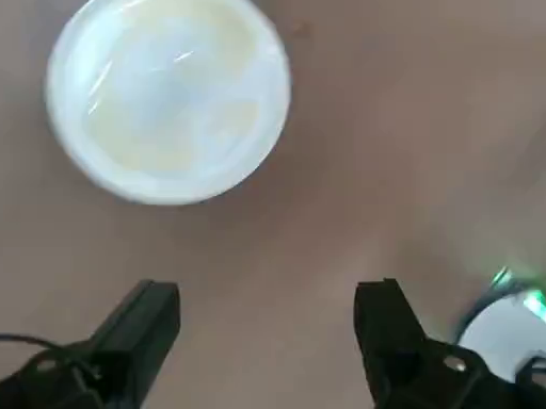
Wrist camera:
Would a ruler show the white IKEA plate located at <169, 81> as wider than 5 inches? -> yes
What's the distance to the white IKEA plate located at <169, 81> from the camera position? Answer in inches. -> around 13.2 inches
